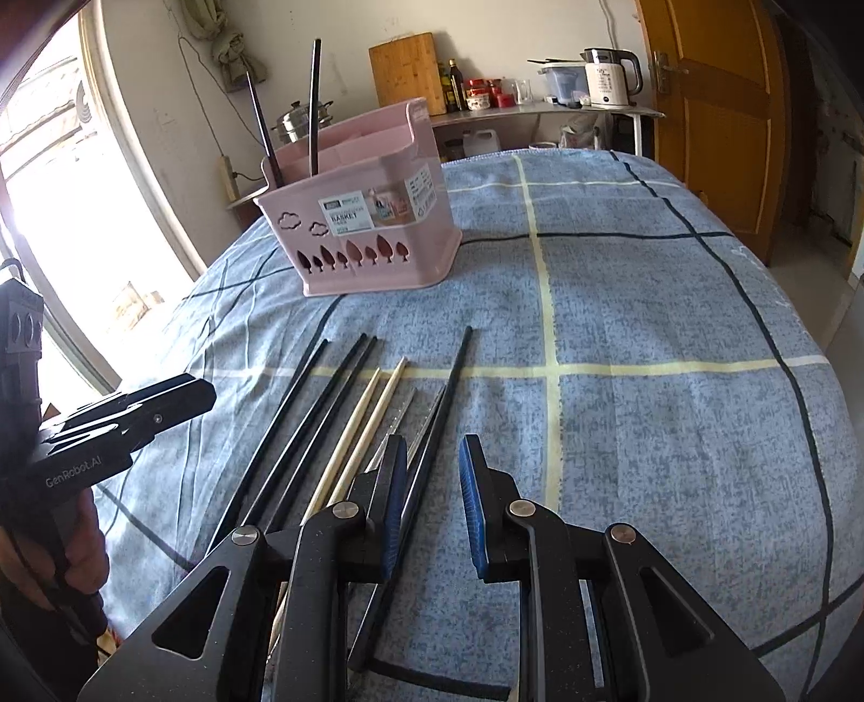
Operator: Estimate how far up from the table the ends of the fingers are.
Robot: 2.3 cm
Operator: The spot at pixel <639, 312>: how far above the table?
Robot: 0.0 cm
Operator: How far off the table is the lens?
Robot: 14.0 cm
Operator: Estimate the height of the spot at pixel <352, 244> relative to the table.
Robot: 3.9 cm
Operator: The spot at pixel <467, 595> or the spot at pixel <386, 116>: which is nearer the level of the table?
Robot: The spot at pixel <467, 595>
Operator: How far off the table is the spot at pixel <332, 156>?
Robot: 10.7 cm
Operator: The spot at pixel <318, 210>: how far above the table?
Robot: 7.5 cm
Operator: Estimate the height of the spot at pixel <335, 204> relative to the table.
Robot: 7.7 cm
